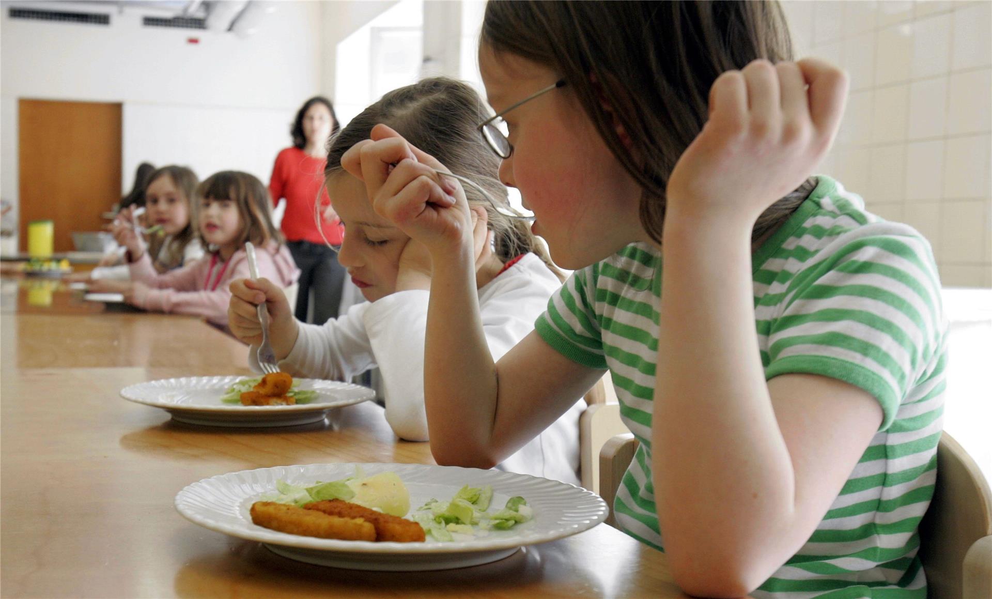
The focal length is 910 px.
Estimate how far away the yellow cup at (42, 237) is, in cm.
540.2
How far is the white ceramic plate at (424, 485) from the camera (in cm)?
57.5
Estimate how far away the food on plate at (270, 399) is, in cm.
102.5
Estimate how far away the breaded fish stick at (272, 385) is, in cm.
104.4
